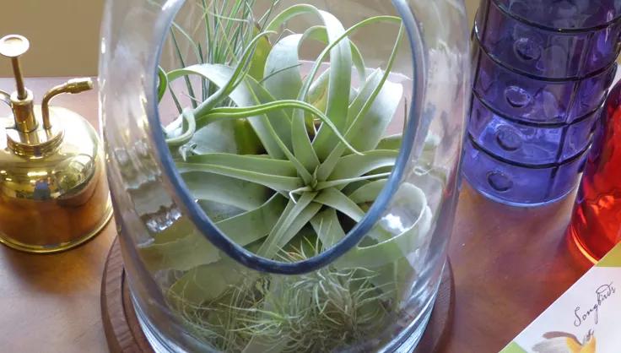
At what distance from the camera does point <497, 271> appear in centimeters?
88.4

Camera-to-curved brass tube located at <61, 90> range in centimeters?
84.6

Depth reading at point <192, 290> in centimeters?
77.0

